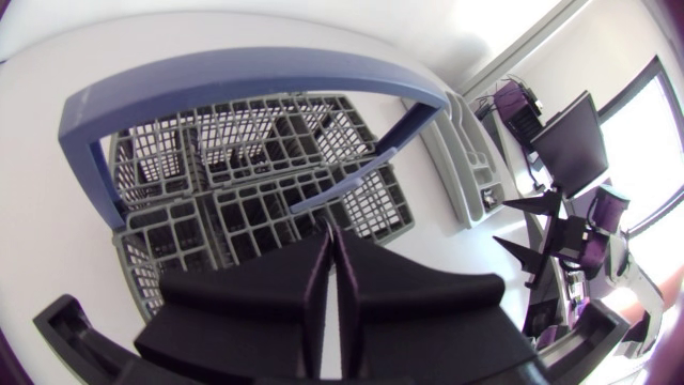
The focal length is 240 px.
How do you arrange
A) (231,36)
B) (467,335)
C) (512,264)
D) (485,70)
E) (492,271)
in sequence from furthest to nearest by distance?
(485,70) → (512,264) → (492,271) → (231,36) → (467,335)

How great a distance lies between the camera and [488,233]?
484mm

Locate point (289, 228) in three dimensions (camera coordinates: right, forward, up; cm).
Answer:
(-2.7, 14.9, -3.4)

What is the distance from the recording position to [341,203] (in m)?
0.177

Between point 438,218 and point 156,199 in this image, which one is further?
point 438,218

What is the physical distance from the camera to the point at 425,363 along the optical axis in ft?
0.090

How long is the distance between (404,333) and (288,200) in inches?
5.38

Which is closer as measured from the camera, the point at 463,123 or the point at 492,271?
the point at 492,271

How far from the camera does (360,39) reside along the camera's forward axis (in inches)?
24.40

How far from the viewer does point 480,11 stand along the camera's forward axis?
2.204ft

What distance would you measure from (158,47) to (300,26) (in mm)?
338

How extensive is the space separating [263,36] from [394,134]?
379mm

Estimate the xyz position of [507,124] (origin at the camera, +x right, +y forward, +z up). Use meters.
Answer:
(0.959, 1.054, 0.273)

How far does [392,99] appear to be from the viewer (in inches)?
20.54

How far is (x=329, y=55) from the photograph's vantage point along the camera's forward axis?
0.082 meters

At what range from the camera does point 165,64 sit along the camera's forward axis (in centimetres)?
5.3

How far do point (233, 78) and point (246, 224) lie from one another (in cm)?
10.0

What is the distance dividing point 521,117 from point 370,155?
128.0 cm

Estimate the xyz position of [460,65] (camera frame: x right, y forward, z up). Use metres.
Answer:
(0.658, 1.029, 0.557)

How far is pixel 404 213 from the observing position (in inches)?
8.20

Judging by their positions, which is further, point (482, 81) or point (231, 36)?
point (482, 81)

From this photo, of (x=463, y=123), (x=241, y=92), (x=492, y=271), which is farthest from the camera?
(x=463, y=123)

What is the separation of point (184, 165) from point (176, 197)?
23 millimetres
